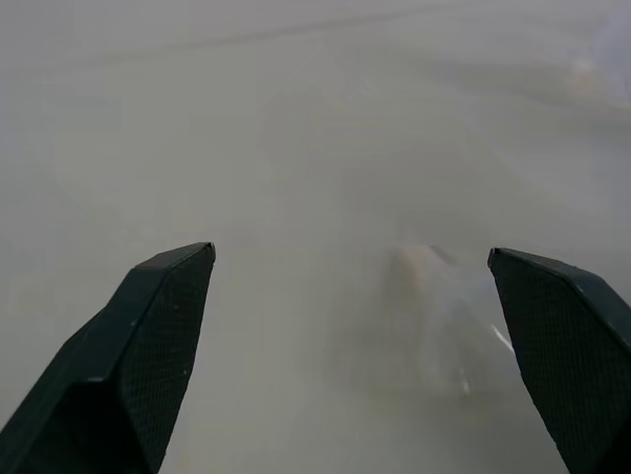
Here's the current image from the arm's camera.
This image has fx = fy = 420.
Query: How much more remote from the camera is the spot at pixel (513, 322) than the spot at pixel (110, 325), in centimeters?
Result: 2.9 centimeters
Query: What's the camera depth reading for the spot at pixel (566, 279), in centimeters?
Result: 7.2 centimeters
Query: what is distance of the spot at pixel (178, 356) to the camera
Use centimeters.
Result: 7.7 centimeters
Query: How far from the camera would you say the spot at pixel (601, 365) is, in centimeters?
Result: 6.2 centimeters
